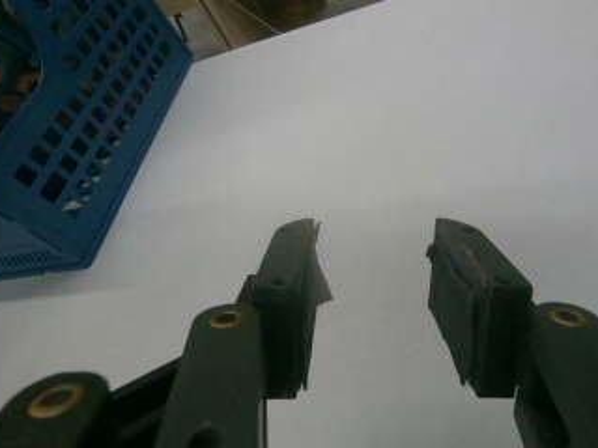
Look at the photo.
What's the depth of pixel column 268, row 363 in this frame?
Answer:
approx. 76 millimeters
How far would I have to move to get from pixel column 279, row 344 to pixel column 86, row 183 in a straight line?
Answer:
approx. 325 millimeters
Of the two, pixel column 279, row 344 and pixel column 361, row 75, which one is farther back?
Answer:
pixel column 361, row 75
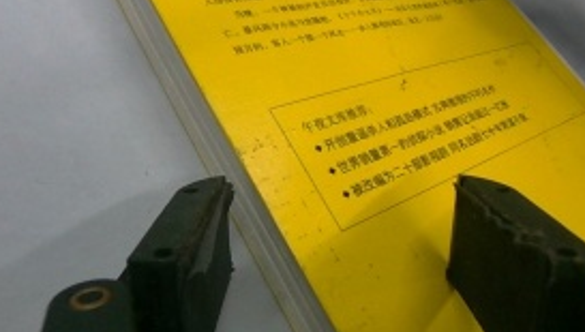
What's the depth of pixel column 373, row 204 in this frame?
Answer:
approx. 97 millimeters
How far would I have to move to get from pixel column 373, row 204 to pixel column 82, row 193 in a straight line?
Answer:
approx. 66 millimeters
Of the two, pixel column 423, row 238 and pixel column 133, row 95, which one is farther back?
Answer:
pixel column 133, row 95
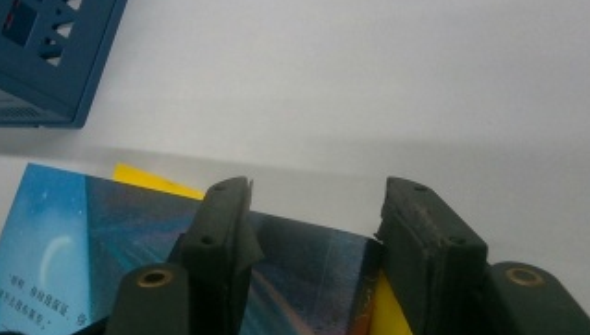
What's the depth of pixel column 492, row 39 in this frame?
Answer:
approx. 135 millimeters
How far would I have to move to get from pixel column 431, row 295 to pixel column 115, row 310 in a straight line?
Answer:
approx. 54 millimeters
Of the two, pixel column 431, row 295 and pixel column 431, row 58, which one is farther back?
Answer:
pixel column 431, row 58
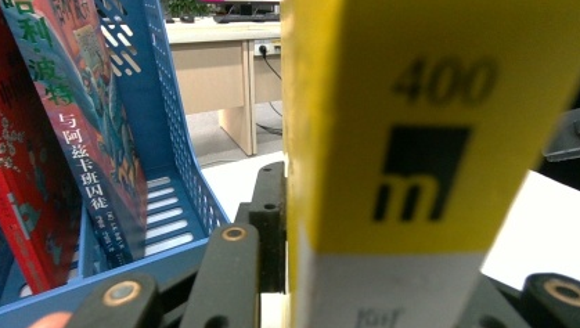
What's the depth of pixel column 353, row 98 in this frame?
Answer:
approx. 32 millimeters
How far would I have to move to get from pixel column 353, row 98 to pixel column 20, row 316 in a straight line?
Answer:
approx. 180 millimeters
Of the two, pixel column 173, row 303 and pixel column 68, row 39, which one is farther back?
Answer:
pixel column 68, row 39
